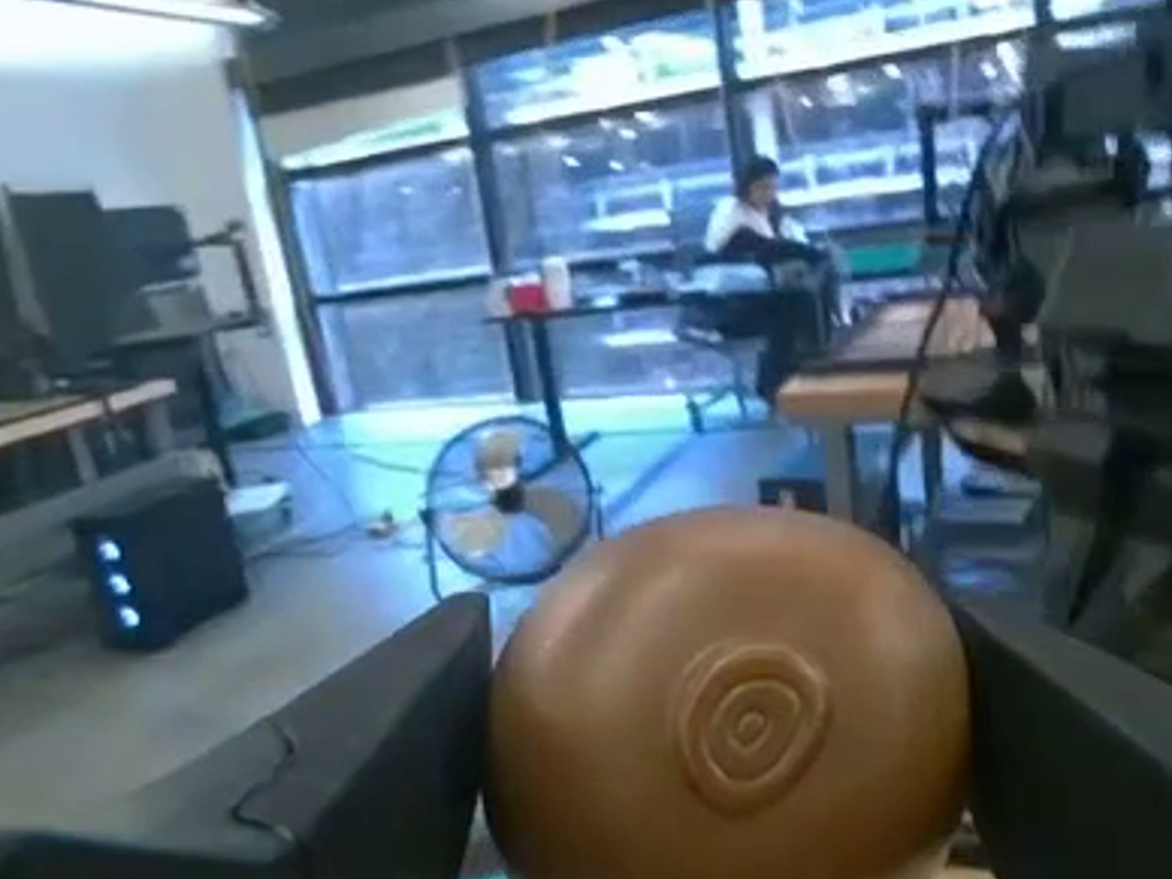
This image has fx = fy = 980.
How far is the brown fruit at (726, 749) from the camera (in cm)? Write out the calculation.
Real size ≈ 4.4 cm
Opposite edges: (490, 749), (968, 749)
Size in the image = 968 − 490 = 478 px
Distance = focal length × real size / size in the image = 980 × 4.4 / 478 = 9.0 cm
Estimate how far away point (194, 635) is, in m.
3.400
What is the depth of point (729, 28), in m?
4.428
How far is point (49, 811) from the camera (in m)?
2.423
